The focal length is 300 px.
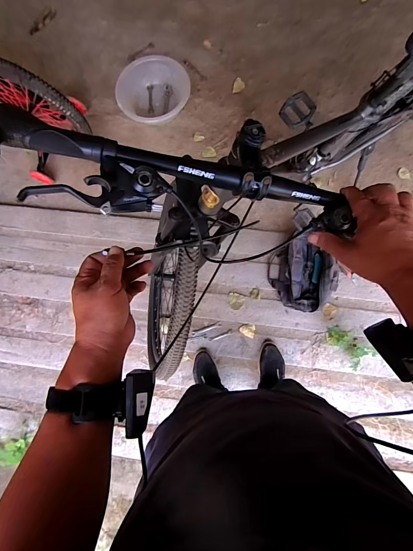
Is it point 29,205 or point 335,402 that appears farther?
point 29,205

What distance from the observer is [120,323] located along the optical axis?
1.169 feet

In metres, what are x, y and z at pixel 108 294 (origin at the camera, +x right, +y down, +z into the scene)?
(-0.113, 0.021, 0.344)

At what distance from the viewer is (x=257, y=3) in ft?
4.684

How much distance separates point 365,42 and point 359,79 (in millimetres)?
200

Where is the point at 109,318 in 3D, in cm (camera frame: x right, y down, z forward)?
(-11.0, 4.9, 34.2)

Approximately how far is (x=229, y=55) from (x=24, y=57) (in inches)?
38.38

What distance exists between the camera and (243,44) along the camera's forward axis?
56.67 inches

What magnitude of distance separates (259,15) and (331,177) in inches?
33.46

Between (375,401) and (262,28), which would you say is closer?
(375,401)

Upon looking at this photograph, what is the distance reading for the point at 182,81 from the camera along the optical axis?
4.459 ft

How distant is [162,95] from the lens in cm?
143.7

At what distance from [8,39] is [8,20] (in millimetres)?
123

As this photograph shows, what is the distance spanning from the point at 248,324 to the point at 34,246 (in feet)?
3.384

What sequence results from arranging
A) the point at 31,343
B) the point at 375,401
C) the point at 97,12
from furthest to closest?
1. the point at 97,12
2. the point at 31,343
3. the point at 375,401

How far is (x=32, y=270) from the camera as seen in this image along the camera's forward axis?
1.369 metres

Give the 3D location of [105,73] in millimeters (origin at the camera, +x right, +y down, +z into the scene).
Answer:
(-501, -1001, 1488)

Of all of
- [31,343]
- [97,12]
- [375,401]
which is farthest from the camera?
[97,12]

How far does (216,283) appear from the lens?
1.305 m

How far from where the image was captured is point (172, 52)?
1483mm

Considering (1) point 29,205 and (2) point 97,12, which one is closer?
(1) point 29,205

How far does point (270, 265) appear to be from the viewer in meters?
1.284

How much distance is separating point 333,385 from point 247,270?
1.920 ft
